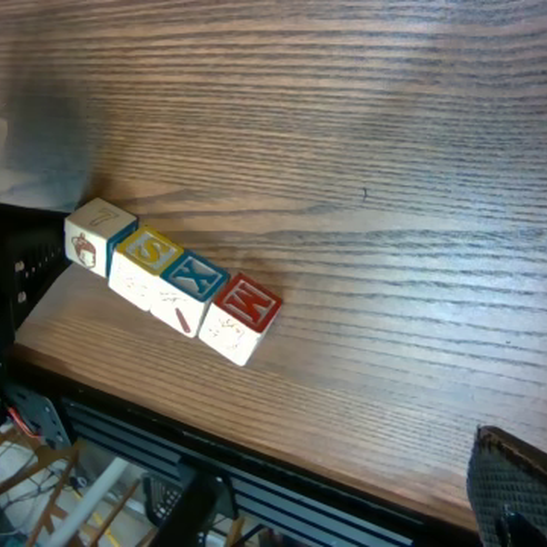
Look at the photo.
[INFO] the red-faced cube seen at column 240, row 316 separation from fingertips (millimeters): 157
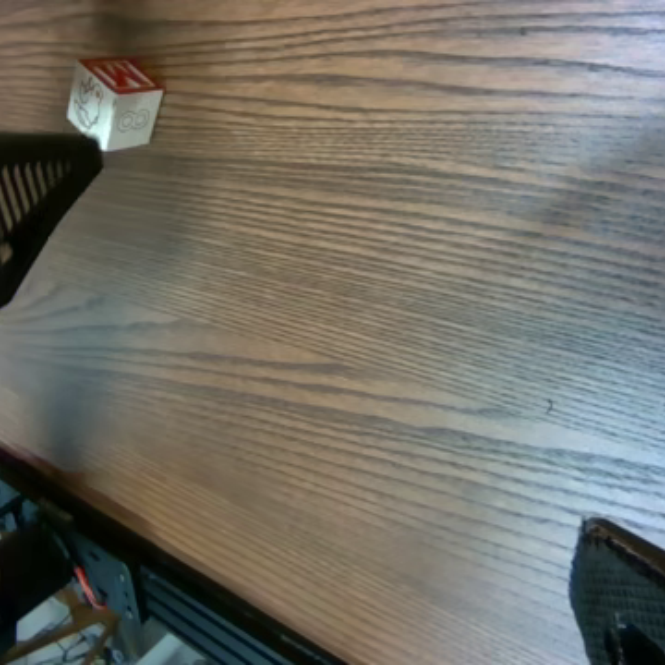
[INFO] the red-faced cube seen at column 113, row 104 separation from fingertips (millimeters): 231
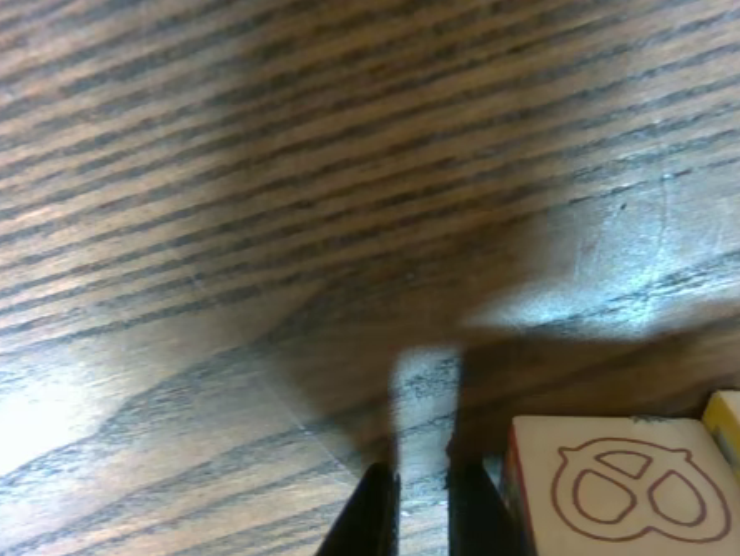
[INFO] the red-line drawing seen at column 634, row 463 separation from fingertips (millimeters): 38
